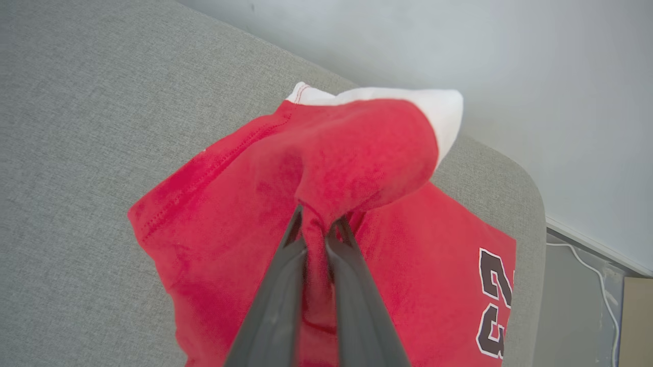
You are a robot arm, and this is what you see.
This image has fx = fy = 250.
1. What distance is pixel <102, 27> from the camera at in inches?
7.9 inches
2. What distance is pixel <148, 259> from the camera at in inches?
6.7 inches
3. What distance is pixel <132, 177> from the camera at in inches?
7.0 inches
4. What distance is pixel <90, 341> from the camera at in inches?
6.2 inches
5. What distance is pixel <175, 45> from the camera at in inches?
8.2 inches
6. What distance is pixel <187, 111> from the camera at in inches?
7.7 inches
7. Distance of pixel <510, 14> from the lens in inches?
9.5 inches
